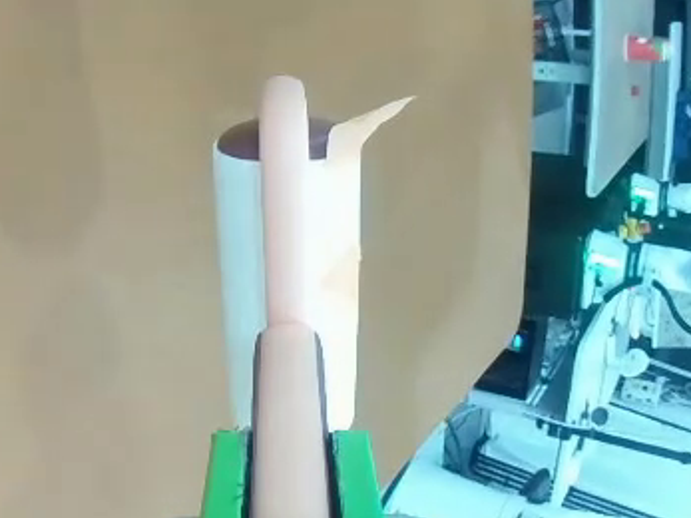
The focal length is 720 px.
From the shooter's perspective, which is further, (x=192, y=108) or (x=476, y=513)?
(x=476, y=513)

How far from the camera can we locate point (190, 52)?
13.97 inches

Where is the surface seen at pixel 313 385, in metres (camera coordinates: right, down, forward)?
(-0.007, 0.027, 0.152)

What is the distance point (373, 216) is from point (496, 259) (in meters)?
0.345

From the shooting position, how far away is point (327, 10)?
0.460 meters

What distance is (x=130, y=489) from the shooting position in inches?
14.19

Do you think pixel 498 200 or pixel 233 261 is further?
pixel 498 200

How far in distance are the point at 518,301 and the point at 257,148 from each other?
2.765 ft

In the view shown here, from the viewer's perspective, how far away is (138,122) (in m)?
0.331

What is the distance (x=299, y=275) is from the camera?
0.555 feet

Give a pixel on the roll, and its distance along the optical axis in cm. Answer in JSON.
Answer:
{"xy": [243, 261], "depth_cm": 19.0}

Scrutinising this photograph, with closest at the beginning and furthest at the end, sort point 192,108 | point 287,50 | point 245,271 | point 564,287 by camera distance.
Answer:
point 245,271 → point 192,108 → point 287,50 → point 564,287

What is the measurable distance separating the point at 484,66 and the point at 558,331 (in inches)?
51.59

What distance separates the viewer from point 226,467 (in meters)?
0.133

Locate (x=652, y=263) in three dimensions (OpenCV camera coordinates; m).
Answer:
(0.817, 0.009, 1.806)

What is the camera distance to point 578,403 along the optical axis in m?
1.974

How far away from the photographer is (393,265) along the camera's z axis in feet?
1.980

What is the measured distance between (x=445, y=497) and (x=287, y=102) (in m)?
0.836
